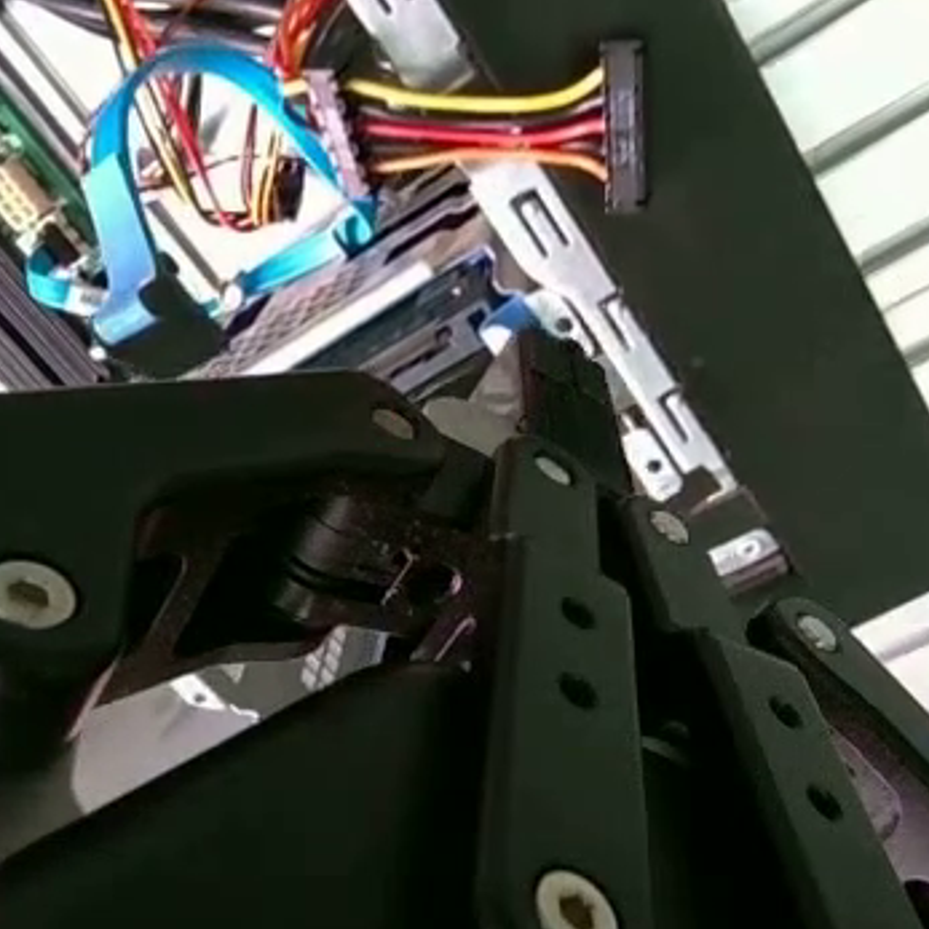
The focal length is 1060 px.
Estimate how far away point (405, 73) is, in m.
0.173
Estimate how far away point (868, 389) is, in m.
0.191
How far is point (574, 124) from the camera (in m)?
0.162
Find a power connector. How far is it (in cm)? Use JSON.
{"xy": [617, 116], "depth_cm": 15.4}
